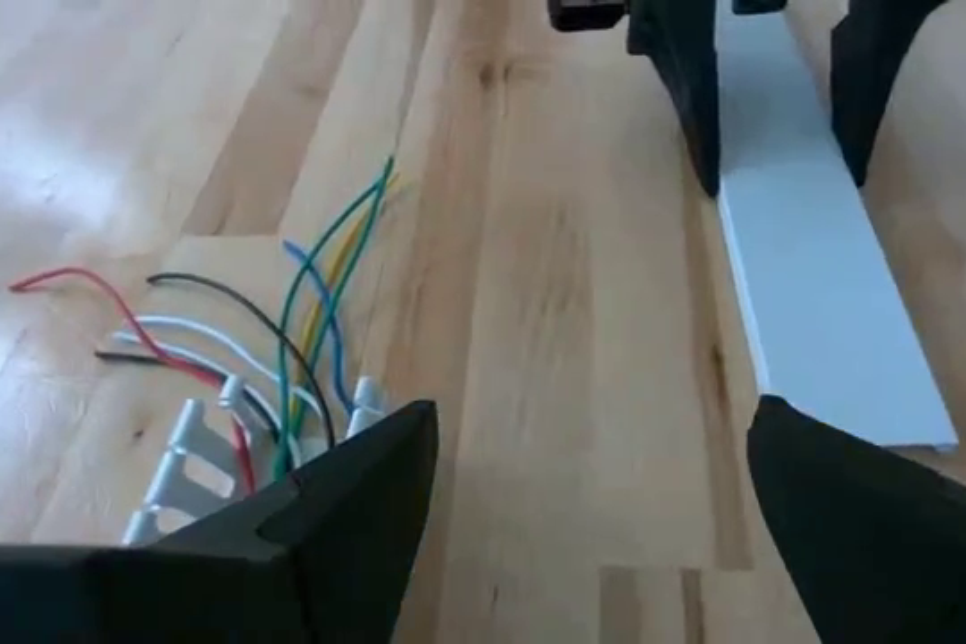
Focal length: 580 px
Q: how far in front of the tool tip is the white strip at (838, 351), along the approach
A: Around 73 mm forward.
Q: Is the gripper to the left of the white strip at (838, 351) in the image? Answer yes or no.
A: Yes
